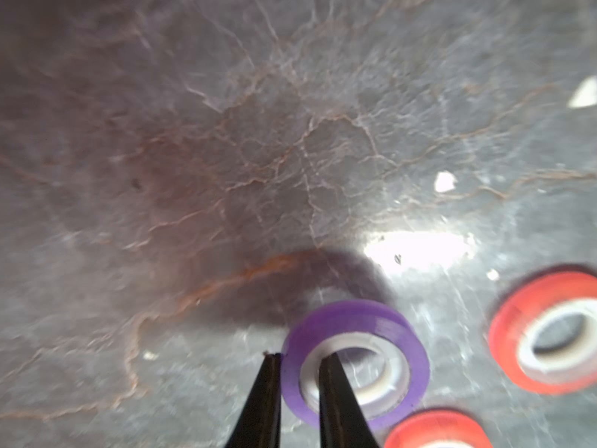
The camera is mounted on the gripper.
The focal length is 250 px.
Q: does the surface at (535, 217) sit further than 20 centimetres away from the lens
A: no
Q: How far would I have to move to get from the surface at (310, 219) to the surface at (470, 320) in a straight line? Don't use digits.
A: eight centimetres
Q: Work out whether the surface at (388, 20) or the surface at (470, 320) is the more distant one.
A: the surface at (470, 320)
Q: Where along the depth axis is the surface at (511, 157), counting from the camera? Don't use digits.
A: nine centimetres
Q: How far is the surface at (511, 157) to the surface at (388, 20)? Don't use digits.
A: six centimetres
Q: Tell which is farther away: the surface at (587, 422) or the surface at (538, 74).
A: the surface at (587, 422)
